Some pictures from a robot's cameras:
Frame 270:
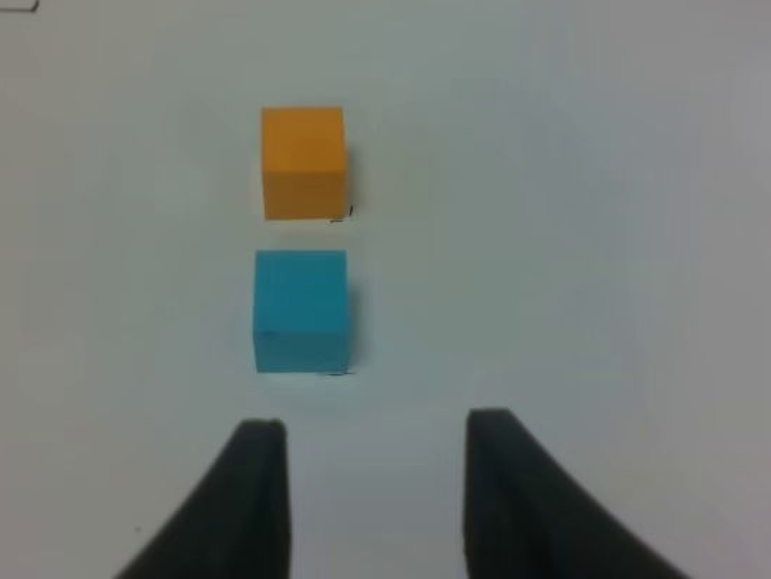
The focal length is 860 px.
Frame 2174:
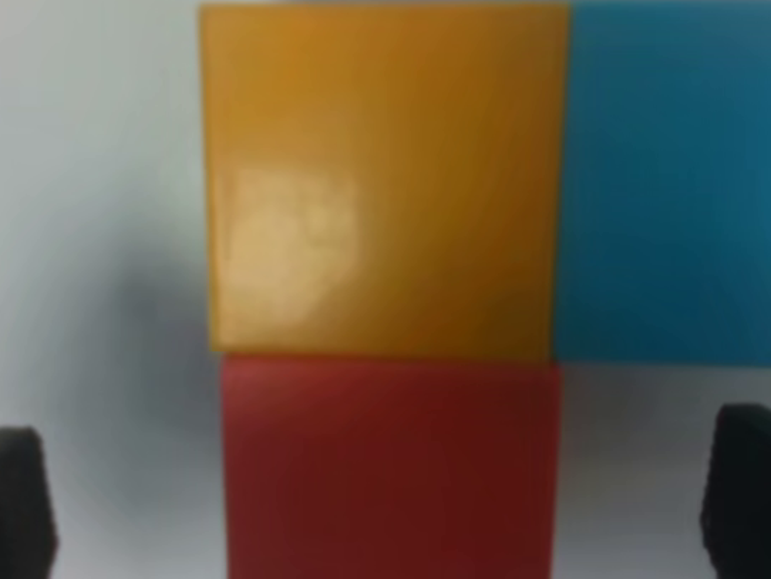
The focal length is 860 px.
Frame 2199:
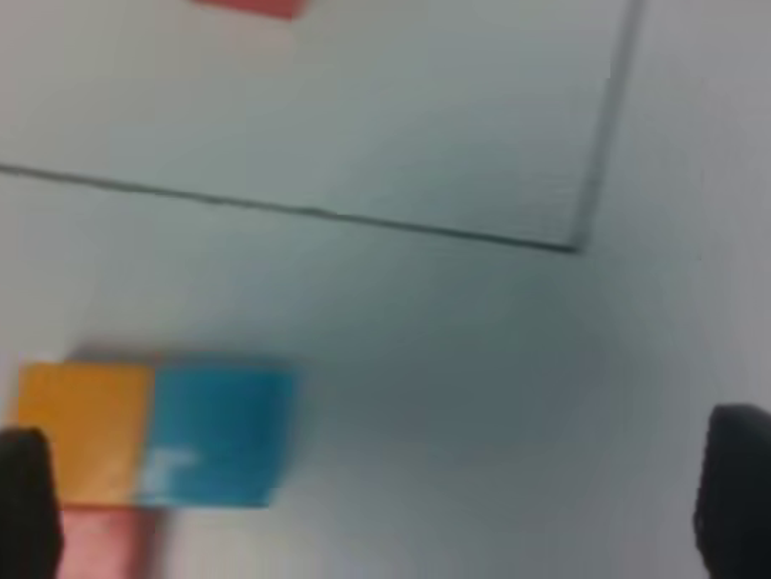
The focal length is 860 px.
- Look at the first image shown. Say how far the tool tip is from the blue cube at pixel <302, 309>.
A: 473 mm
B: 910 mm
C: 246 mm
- C: 246 mm
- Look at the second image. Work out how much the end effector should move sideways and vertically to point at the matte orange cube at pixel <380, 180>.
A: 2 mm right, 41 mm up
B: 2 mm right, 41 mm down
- A: 2 mm right, 41 mm up
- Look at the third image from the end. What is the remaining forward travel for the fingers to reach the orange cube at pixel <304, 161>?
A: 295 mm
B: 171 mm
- A: 295 mm
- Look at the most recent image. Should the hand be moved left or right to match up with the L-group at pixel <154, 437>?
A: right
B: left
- B: left
